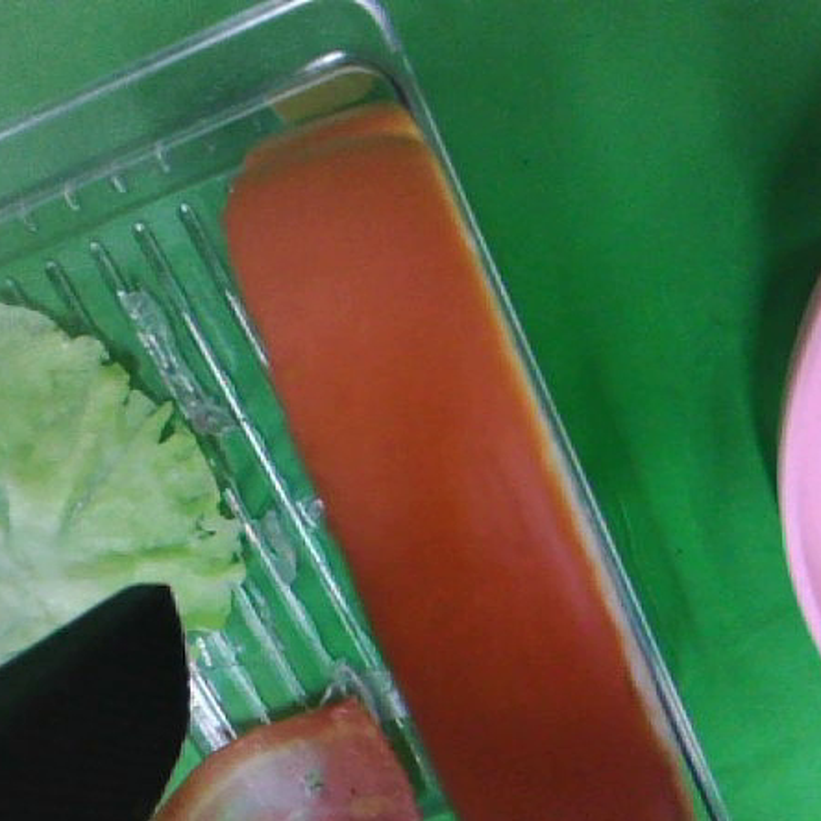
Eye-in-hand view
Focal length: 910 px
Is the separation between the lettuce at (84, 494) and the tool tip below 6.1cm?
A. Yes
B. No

B.

